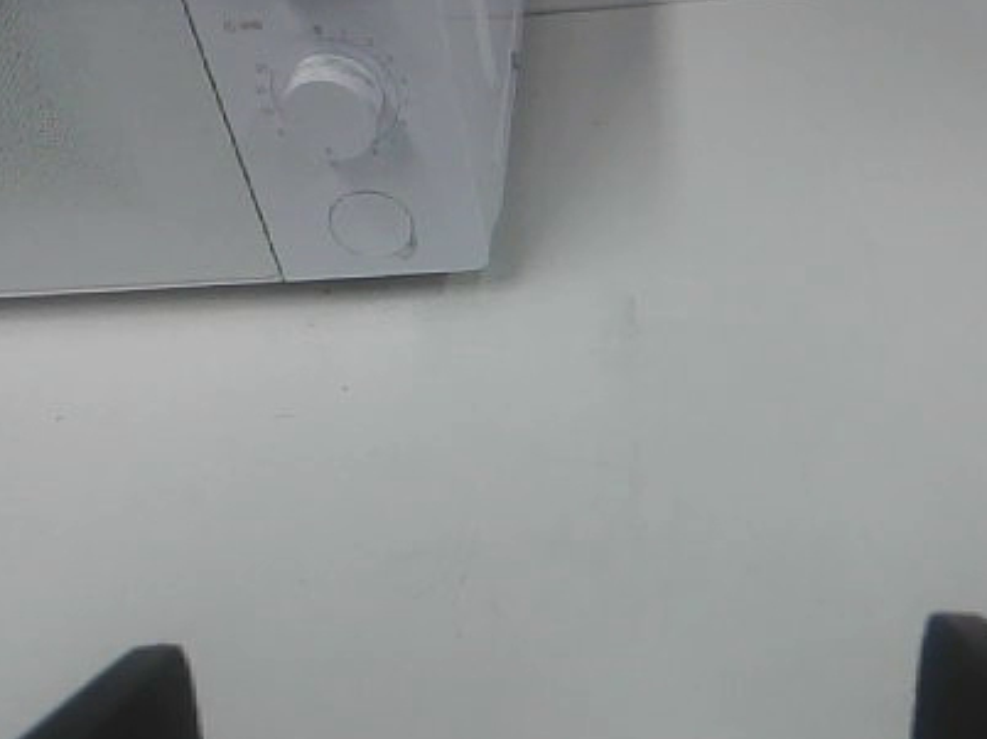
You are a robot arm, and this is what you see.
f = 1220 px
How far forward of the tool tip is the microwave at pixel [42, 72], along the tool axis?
0.377 m
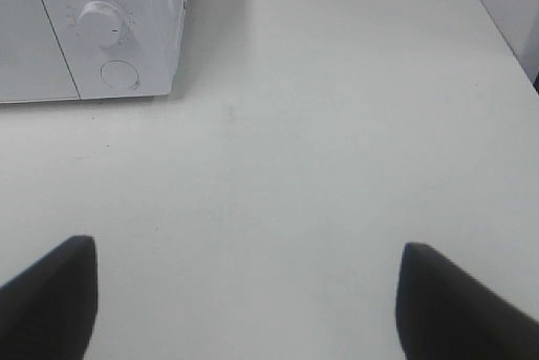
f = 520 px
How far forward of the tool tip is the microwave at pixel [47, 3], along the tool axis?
0.359 m
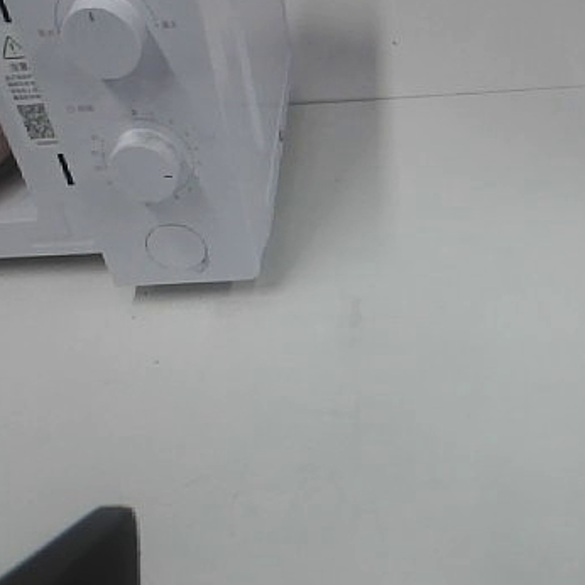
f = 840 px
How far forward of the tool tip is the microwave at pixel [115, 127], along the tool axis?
0.355 m
